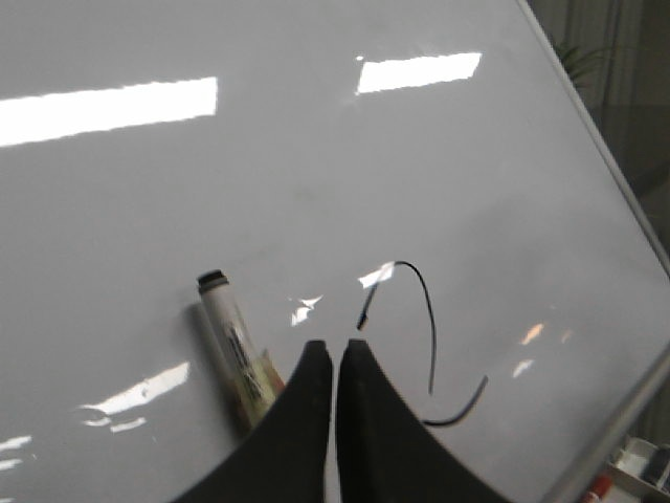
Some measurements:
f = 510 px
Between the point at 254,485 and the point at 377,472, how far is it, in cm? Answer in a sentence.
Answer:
As the crow flies, the point at 377,472 to the point at 254,485 is 1.6 centimeters.
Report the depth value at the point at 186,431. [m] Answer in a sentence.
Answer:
The distance from the camera to the point at 186,431 is 0.240 meters.
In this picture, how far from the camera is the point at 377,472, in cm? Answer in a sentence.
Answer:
From the viewpoint of this photo, the point at 377,472 is 6.7 centimeters away.
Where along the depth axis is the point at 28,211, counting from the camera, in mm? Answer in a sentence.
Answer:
The distance from the camera to the point at 28,211 is 233 millimeters.
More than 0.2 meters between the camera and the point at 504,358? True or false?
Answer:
True.
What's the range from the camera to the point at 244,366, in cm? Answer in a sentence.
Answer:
The camera is separated from the point at 244,366 by 24.7 centimeters.
